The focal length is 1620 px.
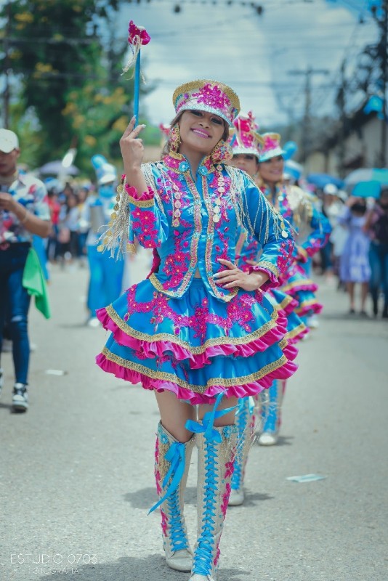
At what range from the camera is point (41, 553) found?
7.05m

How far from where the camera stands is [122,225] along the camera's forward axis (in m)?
6.84

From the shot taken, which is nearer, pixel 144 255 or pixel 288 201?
pixel 288 201

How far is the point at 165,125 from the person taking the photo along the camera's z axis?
29.6 feet

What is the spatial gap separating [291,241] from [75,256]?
39116 mm

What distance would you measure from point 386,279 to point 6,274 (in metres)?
14.4

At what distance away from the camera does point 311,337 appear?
21.9m

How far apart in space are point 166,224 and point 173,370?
2.08 feet

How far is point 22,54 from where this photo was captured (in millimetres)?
65598

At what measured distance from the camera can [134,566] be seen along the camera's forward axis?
694cm

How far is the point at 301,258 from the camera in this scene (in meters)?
11.7

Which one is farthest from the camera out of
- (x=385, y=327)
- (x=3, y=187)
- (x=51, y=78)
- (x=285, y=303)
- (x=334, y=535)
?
(x=51, y=78)

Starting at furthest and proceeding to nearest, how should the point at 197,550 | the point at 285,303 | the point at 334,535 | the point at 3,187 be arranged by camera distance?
the point at 3,187
the point at 285,303
the point at 334,535
the point at 197,550

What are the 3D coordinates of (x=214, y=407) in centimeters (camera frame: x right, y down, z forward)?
(8, 47, 652)

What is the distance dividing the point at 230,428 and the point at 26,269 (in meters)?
5.83

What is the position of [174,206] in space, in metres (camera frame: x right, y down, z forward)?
(-0.08, -0.35, 6.80)

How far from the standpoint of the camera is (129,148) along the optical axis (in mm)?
6409

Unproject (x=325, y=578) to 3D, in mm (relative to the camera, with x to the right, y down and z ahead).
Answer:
(551, 1210, 6795)

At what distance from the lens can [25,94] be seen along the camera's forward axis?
72.6m

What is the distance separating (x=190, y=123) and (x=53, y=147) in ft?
235

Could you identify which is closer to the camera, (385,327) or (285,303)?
(285,303)

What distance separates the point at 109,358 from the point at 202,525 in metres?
0.80
